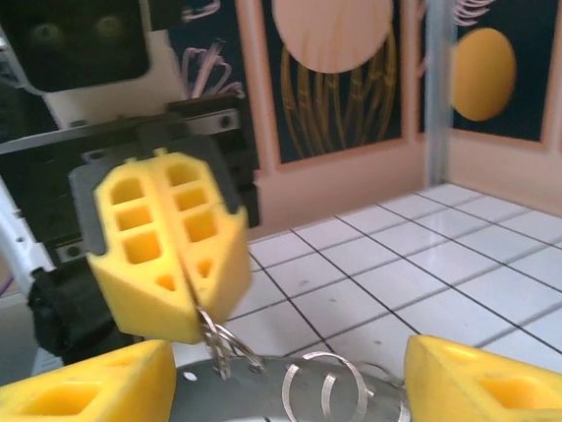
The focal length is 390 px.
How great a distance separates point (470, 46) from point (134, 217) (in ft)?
2.856

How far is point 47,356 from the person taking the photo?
0.488 meters

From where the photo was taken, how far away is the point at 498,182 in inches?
32.03

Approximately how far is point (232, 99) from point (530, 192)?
0.768 m

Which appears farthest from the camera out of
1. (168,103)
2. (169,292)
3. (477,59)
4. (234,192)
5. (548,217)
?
(477,59)

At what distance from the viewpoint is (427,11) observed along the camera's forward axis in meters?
0.819

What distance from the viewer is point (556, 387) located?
0.065m

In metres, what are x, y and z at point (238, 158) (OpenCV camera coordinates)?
(-0.021, -0.025, 0.187)

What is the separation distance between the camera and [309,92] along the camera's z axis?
2.544ft

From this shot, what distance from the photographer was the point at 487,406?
0.060 meters

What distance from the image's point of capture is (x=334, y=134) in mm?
825

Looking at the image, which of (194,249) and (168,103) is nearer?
(194,249)

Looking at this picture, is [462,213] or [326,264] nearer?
[326,264]

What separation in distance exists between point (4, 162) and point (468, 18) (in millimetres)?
888

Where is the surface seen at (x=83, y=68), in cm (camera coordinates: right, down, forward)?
(-6.5, -4.7, 12.7)

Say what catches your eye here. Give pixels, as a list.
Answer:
- hoop (286, 400)

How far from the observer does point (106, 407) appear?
0.062 meters

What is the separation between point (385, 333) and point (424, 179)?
1.952ft
